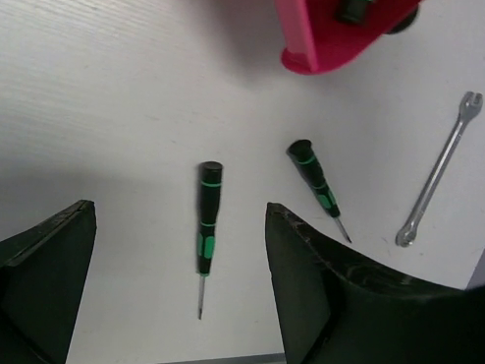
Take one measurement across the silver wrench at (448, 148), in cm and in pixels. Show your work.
True span ~ 19.0 cm
Opposite edges: (400, 246), (476, 94)
Apparent span = sqrt((476 - 400)**2 + (246 - 94)**2) = 170 px
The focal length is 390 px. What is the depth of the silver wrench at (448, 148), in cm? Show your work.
Depth = focal length * true span / apparent span = 390 * 19.0 / 170 = 43.6 cm
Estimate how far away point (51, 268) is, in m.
0.10
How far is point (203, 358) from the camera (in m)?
0.36
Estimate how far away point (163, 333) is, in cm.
33.3
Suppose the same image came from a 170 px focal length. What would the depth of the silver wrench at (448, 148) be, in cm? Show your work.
Depth = focal length * true span / apparent span = 170 * 19.0 / 170 = 19.0 cm
